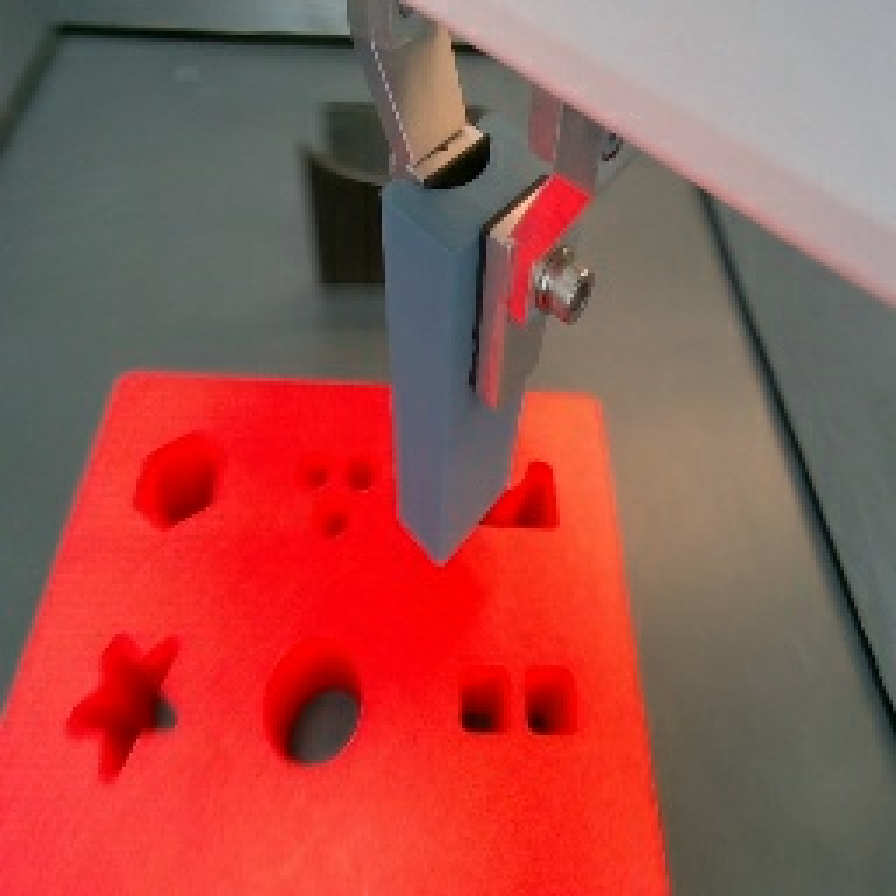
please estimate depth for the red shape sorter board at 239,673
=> 19.9 cm
